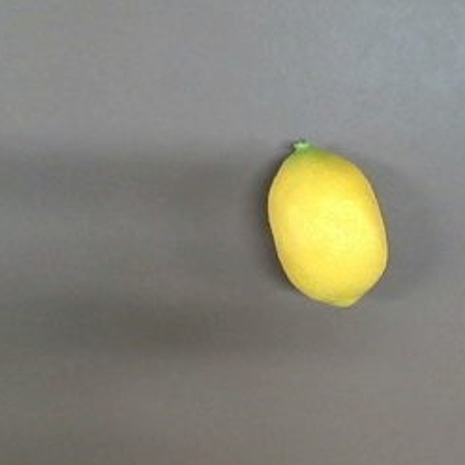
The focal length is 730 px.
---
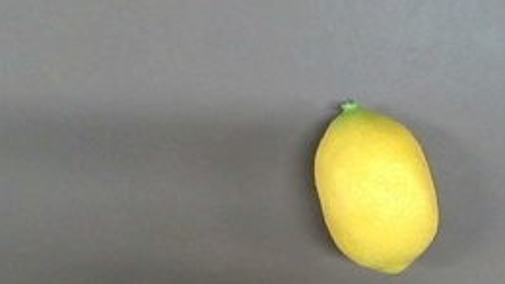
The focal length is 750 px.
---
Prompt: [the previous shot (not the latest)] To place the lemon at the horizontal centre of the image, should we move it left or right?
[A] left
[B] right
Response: [A] left

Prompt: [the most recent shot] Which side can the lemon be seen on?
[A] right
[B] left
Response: [A] right

